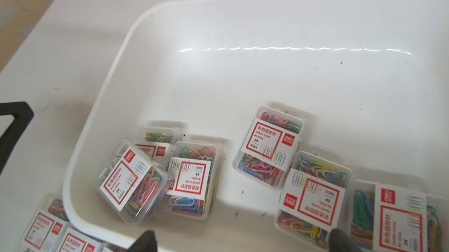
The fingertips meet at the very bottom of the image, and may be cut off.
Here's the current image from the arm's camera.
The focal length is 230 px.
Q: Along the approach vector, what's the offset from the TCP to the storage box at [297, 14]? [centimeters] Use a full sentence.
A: In the pointing direction, the distance still to close between the jaws and the storage box at [297, 14] is 21.3 cm.
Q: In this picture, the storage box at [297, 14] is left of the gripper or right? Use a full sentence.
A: Relative to the end effector, the storage box at [297, 14] falls on the right.
